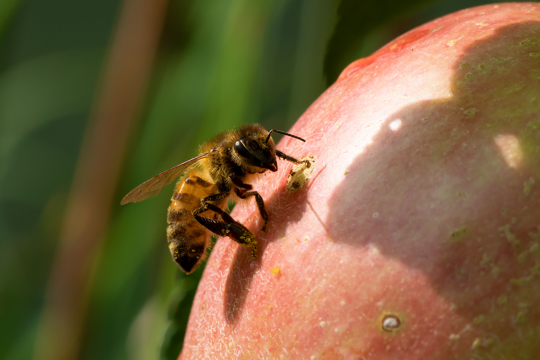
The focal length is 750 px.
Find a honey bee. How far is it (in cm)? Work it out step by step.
Location: (214, 191)
Edges: (169, 248), (271, 130)
Span in the image = √((271 − 169)² + (248 − 130)²) = 156 px
Real span ≈ 1.2 cm
Depth = focal length × real span ÷ span in the image = 750 × 1.2 ÷ 156 = 5.8 cm
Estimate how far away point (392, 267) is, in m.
0.042
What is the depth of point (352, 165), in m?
0.045
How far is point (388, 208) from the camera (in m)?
0.043
